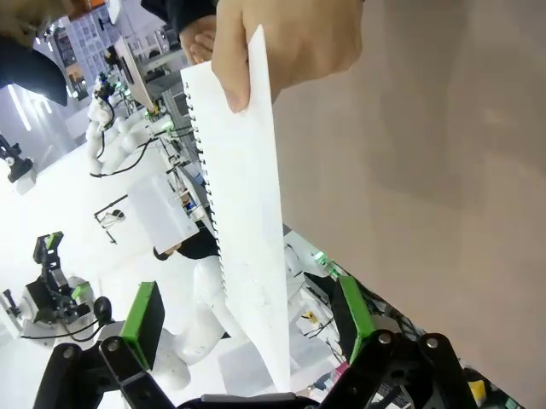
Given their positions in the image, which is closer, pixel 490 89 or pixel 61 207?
pixel 490 89

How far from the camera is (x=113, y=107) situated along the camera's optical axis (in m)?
1.982

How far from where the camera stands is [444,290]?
33.7cm

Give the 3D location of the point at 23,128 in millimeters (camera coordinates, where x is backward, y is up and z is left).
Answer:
(-3618, 1306, 3923)

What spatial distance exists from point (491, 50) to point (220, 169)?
21.0cm

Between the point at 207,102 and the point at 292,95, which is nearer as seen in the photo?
the point at 207,102

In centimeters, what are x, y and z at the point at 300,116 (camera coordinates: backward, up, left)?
(-42.6, 13.5, -3.9)

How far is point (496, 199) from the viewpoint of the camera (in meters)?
0.215

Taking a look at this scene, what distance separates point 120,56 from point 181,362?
2.182 metres

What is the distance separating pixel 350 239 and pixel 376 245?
6.7 centimetres

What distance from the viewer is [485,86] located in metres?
0.176

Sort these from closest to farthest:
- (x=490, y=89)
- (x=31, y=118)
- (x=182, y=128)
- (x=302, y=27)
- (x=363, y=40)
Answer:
(x=302, y=27), (x=490, y=89), (x=363, y=40), (x=182, y=128), (x=31, y=118)

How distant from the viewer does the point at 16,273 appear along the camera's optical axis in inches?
100.36

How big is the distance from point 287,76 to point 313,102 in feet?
0.823

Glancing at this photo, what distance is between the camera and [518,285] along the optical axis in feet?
0.739

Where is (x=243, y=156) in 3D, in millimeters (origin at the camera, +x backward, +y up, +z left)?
(-175, 31, 17)

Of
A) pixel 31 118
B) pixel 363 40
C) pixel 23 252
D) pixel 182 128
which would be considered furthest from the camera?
pixel 31 118

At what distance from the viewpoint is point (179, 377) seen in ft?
2.677

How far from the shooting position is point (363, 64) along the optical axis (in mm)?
273

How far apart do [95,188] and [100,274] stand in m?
0.852

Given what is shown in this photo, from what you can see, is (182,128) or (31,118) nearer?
(182,128)

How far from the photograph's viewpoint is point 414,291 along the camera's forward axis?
1.312 feet

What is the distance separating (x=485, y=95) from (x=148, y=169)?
2.775 m
